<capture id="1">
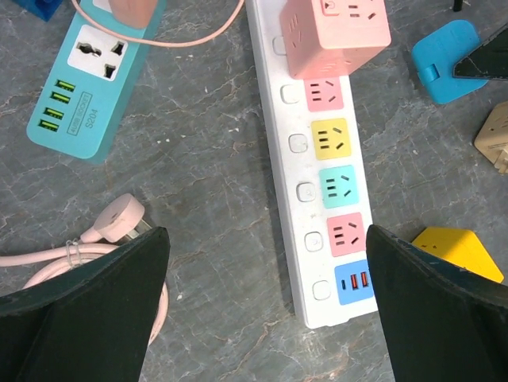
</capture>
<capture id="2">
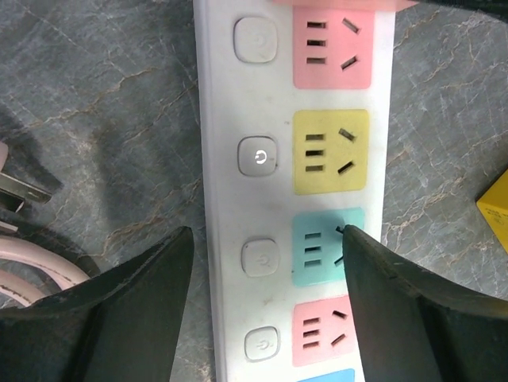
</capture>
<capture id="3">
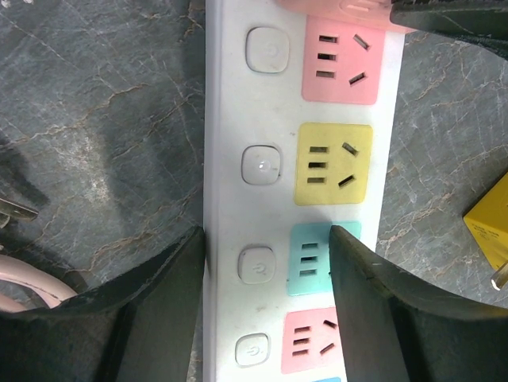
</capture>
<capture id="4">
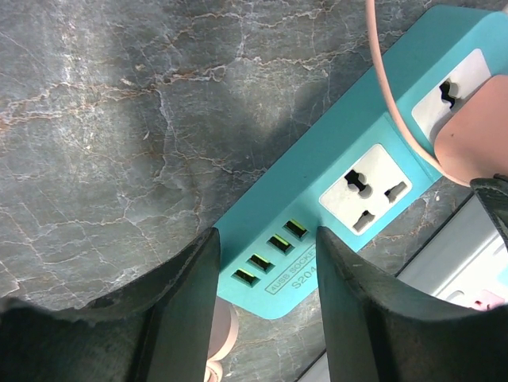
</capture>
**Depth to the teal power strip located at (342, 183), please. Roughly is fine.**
14 cm

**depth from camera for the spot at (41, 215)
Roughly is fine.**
15 cm

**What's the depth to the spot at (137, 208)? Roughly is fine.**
16 cm

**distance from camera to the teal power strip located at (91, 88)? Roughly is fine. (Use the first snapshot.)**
26 cm

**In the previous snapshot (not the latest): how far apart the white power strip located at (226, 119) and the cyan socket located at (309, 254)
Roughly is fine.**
7 cm

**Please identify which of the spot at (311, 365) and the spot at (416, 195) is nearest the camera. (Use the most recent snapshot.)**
the spot at (416, 195)

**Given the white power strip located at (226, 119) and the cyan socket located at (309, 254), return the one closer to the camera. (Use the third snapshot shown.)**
the white power strip

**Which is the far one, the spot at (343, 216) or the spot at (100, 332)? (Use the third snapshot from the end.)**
the spot at (343, 216)

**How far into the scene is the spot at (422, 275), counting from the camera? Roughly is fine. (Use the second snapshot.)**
9 cm

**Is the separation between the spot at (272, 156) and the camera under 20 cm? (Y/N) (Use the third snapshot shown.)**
Y

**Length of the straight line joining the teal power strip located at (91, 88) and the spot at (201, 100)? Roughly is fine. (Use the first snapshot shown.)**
9 cm

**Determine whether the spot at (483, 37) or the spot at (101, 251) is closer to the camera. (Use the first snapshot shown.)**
the spot at (101, 251)

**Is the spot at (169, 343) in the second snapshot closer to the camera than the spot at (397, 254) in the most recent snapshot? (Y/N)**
Y

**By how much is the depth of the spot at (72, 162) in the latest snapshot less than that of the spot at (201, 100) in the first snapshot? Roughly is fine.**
16 cm

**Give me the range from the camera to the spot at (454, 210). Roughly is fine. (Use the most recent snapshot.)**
21 cm

